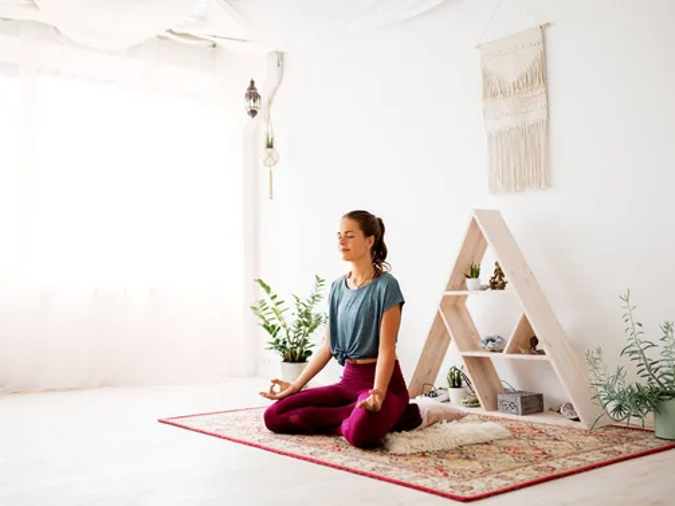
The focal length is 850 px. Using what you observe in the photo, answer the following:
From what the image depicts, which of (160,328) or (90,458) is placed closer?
(90,458)

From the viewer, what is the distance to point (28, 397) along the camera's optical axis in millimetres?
4975

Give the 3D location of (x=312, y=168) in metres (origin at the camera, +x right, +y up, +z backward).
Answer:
(-0.17, 0.57, -5.68)

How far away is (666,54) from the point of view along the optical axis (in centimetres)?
372

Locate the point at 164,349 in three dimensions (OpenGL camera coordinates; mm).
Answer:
(-1191, -665, -5835)

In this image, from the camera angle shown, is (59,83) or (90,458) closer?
(90,458)

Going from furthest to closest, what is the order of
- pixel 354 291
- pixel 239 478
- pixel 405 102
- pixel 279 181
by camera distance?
1. pixel 279 181
2. pixel 405 102
3. pixel 354 291
4. pixel 239 478

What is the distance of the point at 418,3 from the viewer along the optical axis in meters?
4.59

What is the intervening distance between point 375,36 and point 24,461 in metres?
3.28

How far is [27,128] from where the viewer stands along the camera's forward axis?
211 inches

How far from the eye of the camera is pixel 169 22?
476 centimetres

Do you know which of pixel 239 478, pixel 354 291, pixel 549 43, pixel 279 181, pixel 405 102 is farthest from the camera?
pixel 279 181

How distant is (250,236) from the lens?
20.3ft

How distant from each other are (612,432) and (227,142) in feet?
12.0

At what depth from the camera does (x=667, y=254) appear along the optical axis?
145 inches

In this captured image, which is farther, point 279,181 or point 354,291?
point 279,181

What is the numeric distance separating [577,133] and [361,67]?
5.57 ft

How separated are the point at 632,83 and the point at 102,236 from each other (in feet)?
11.4

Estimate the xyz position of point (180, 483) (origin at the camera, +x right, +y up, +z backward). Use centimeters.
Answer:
(-49, -72, -265)

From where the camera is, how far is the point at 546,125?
13.7 ft

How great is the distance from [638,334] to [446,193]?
1.36 meters

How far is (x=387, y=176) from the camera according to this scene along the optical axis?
5.08m

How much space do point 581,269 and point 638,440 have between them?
98 cm
